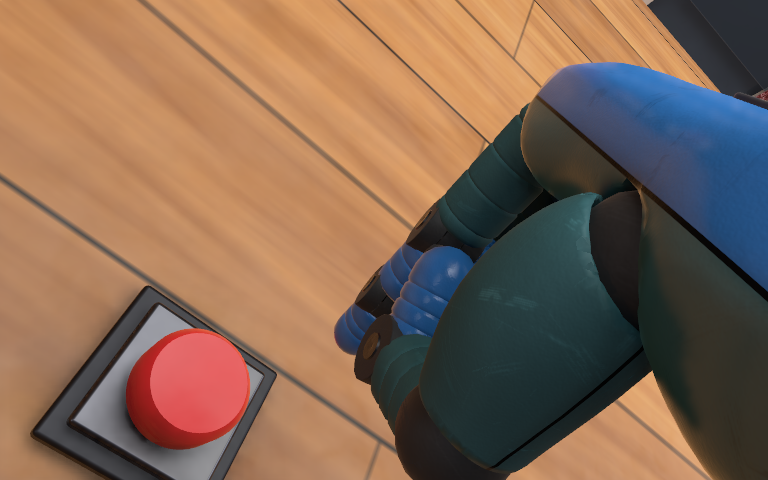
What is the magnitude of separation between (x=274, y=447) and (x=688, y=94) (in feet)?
0.738

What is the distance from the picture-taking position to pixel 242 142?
319 millimetres

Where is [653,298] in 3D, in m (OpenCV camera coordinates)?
(0.033, 0.007, 0.072)

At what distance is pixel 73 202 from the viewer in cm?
25.1

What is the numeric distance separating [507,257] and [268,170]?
0.818 feet

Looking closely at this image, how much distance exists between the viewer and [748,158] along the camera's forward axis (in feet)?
0.225

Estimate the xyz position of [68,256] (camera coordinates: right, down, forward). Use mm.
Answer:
(-128, 7, 241)

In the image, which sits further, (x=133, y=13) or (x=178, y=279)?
(x=133, y=13)

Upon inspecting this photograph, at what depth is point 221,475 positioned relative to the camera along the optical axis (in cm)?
23.5

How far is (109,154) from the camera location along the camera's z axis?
0.269 m

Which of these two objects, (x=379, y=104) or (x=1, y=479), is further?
(x=379, y=104)

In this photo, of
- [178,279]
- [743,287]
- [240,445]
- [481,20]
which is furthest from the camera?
[481,20]

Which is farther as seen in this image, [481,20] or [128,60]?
[481,20]

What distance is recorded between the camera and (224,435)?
0.235 metres

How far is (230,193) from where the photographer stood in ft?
0.987

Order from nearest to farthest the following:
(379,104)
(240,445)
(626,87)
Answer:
(626,87), (240,445), (379,104)

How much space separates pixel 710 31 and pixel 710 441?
11.386 ft

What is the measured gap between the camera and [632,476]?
407mm

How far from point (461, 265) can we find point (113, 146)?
203mm

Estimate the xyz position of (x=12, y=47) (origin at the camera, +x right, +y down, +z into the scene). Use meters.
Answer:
(-0.164, -0.085, 0.262)

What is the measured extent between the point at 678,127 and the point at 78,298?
228mm

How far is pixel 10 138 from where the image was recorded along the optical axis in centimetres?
24.6

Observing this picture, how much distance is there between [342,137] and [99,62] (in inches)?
5.52
